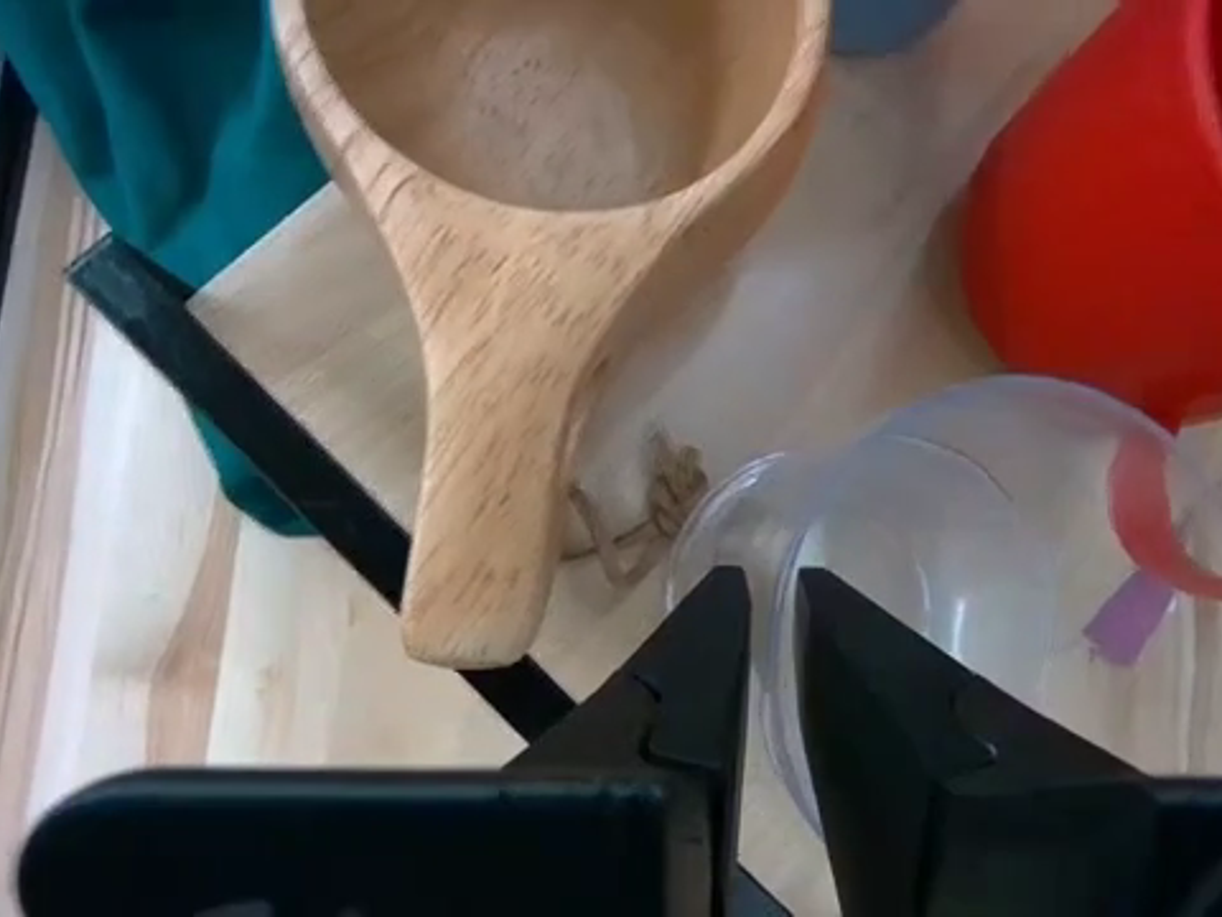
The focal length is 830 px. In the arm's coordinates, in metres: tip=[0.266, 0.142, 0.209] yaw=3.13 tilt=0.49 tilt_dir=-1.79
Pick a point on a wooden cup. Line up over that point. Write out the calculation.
Wooden cup: at (563, 138)
Going straight down, the gripper lands at: (677, 589)
Gap right in the image: about -0.035 m
Gap up in the image: about 0.099 m
Image right, in the arm's axes = (cos(yaw), sin(yaw)) = (cos(3.13), sin(3.13)) = (-1.000, 0.012)
Image up, in the arm's axes = (-sin(yaw), cos(yaw)) = (-0.012, -1.000)
Move = gap right * image right + gap up * image up = -0.035 * (-1.000, 0.012) + 0.099 * (-0.012, -1.000) = (0.034, -0.099) m
Target = tip + move = (0.266, 0.142) + (0.034, -0.099) = (0.300, 0.043) m
Length of the move = sqrt(0.034^2 + (-0.099)^2) = 0.105 m
Lined up before moving (within 0.02 m)? 0.105 >= 0.02, so no
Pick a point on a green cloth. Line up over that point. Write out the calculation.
Green cloth: at (151, 77)
Going straight down, the gripper lands at: (677, 589)
Gap right in the image: about -0.194 m
Gap up in the image: about 0.185 m
Image right, in the arm's axes = (cos(yaw), sin(yaw)) = (cos(3.13), sin(3.13)) = (-1.000, 0.012)
Image up, in the arm's axes = (-sin(yaw), cos(yaw)) = (-0.012, -1.000)
Move = gap right * image right + gap up * image up = -0.194 * (-1.000, 0.012) + 0.185 * (-0.012, -1.000) = (0.192, -0.187) m
Target = tip + move = (0.266, 0.142) + (0.192, -0.187) = (0.458, -0.045) m
Length of the move = sqrt(0.192^2 + (-0.187)^2) = 0.268 m
Lined up before moving (within 0.02 m)? 0.268 >= 0.02, so no
